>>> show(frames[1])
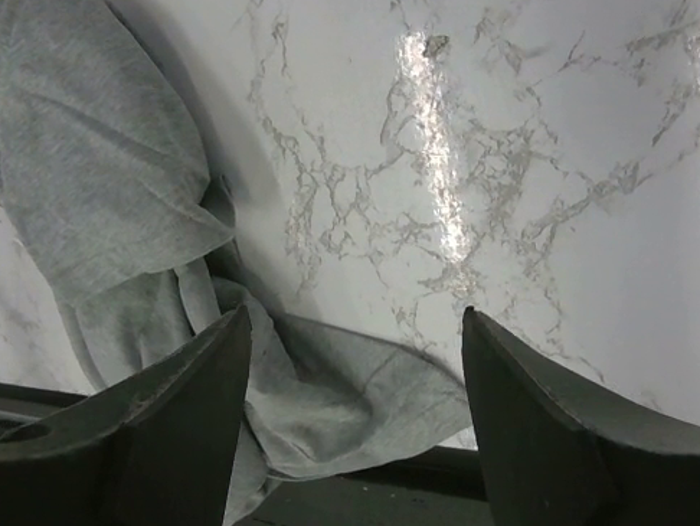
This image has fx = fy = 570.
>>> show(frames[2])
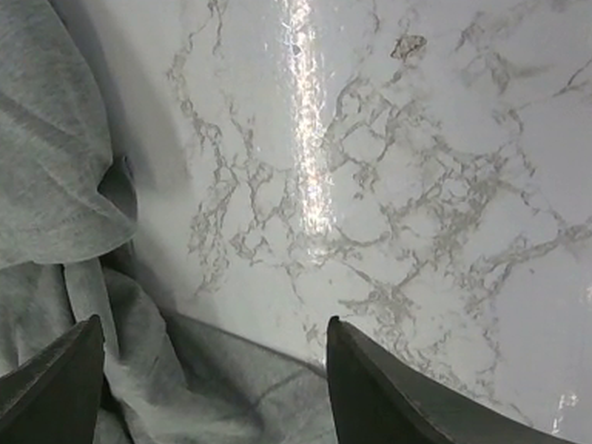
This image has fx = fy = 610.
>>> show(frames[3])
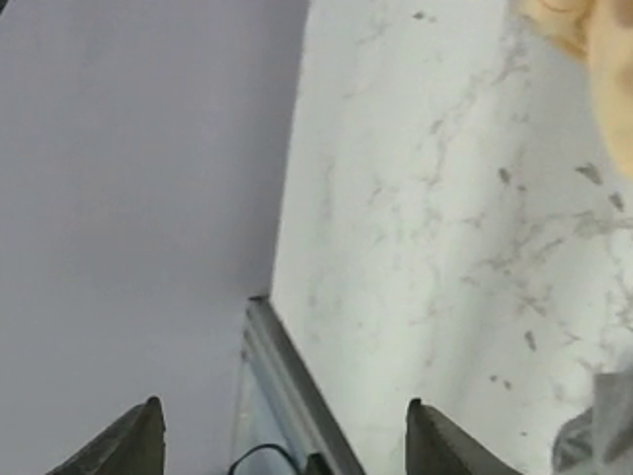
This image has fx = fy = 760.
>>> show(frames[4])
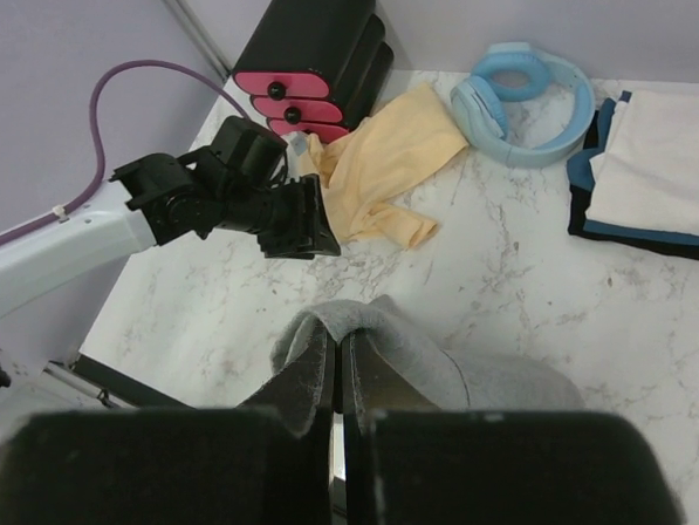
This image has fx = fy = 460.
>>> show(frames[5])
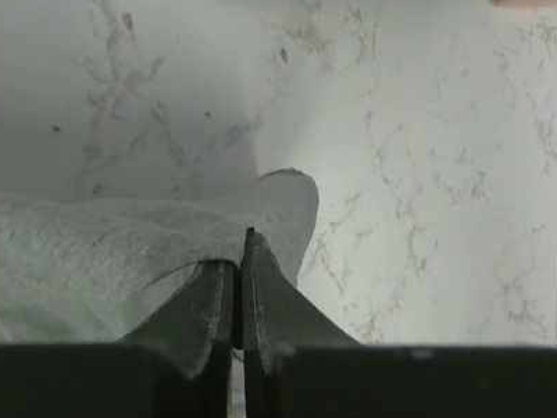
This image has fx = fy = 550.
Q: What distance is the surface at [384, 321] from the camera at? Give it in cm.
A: 50.9cm.
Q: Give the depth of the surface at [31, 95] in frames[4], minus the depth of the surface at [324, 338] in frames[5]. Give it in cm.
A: 65.0cm.
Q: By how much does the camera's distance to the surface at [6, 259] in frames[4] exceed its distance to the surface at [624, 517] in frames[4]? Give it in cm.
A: 33.5cm.
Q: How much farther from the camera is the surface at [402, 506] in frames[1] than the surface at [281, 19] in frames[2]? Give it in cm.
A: 13.8cm.
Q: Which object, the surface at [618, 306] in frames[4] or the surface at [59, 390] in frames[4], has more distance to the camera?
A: The surface at [59, 390] in frames[4].
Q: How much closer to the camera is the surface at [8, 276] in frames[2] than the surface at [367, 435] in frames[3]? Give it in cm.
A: 28.5cm.
